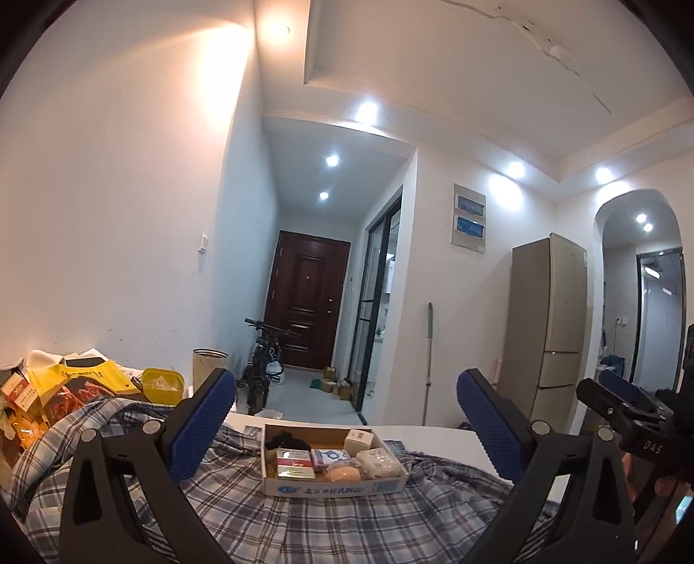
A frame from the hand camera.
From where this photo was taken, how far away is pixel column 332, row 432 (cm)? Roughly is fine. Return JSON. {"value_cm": 52}
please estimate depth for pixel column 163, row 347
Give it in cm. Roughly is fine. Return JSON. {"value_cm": 100}
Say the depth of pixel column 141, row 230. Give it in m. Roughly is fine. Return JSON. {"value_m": 0.71}
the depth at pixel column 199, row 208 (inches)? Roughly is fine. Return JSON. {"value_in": 46}
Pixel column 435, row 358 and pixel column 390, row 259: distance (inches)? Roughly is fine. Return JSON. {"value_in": 51}
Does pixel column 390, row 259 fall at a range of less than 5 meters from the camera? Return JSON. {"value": true}
